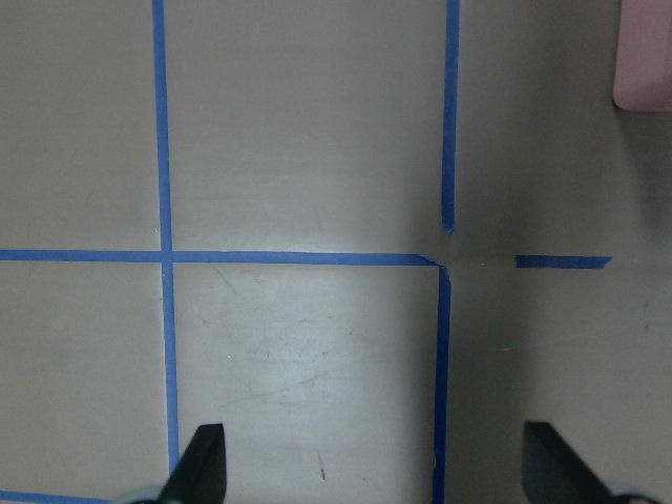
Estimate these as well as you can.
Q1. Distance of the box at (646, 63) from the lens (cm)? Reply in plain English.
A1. Estimated at 32.2 centimeters.

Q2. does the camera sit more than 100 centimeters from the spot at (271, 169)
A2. no

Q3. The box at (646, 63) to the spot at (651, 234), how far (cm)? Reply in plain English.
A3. Somewhere around 13.4 centimeters.

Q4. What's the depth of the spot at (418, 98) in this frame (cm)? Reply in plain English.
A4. About 38.8 centimeters.

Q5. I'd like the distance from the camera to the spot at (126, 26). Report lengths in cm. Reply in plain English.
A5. The depth is 40.6 centimeters.

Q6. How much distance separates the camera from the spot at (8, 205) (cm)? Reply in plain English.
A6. It's roughly 43.4 centimeters from the lens.

